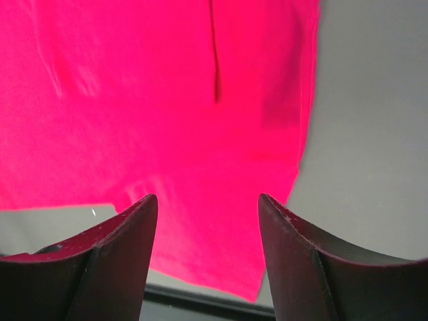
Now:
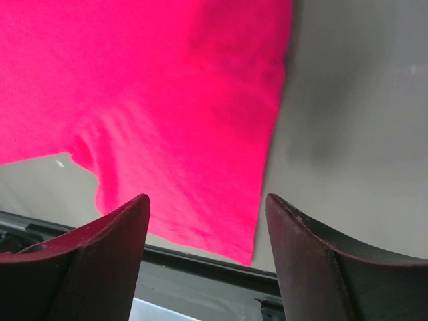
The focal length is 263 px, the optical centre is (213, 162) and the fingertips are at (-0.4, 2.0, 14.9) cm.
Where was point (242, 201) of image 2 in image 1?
[255, 249]
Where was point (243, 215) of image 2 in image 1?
[254, 260]
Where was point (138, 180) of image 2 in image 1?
[170, 229]
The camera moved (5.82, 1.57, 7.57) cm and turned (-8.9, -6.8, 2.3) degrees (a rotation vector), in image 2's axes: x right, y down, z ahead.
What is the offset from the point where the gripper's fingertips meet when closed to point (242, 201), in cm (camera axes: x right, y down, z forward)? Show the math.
Same point in image 1: (255, 249)
Lens distortion: small
Without the rotation = (255, 249) rotated by (8.9, 6.8, -2.3) degrees = (288, 205)
Shift in x = 288 - 242 = 46 px
Pixels from centre = 288 - 213 = 75 px
Depth = (focal length * move right - pixels from centre * move ahead) / shift = (263 * 5.82 - 75 * 7.57) / 46 = (1530.66 - 567.75) / 46 = 962.91 / 46 = 20.9 cm
Right of the camera = (x - centre x) * depth / focal length = (242 - 213) * 20.9 / 263 = 2.3 cm
Down from the camera = (y - centre y) * depth / focal length = (201 - 162) * 20.9 / 263 = 3.1 cm
From the fingertips = (right, down, depth) - fingertips = (2.3, 3.1, 20.9) - (-0.4, 2.0, 14.9) = (2.7, 1.1, 6.0) cm
If I closed now, would that point be between the fingertips? no
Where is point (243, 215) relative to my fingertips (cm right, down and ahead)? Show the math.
Same point in image 1: (254, 260)
Lens distortion: small
Without the rotation = (254, 260) rotated by (8.9, 6.8, -2.3) degrees = (287, 215)
Shift in x = 287 - 243 = 44 px
Pixels from centre = 287 - 213 = 74 px
Depth = (focal length * move right - pixels from centre * move ahead) / shift = (263 * 5.82 - 74 * 7.57) / 44 = (1530.66 - 560.18) / 44 = 970.48 / 44 = 22.1 cm
Right of the camera = (x - centre x) * depth / focal length = (243 - 213) * 22.1 / 263 = 2.5 cm
Down from the camera = (y - centre y) * depth / focal length = (215 - 162) * 22.1 / 263 = 4.5 cm
From the fingertips = (right, down, depth) - fingertips = (2.5, 4.5, 22.1) - (-0.4, 2.0, 14.9) = (2.9, 2.5, 7.2) cm
If I closed now, would that point be between the fingertips? no
